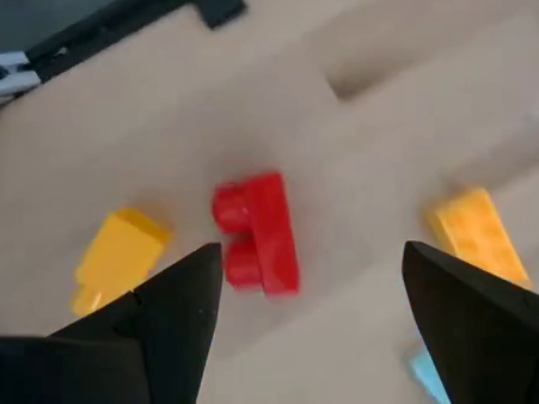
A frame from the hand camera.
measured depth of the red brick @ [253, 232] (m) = 0.20
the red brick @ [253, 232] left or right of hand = left
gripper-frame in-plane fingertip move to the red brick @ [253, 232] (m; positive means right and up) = [-0.02, -0.03]
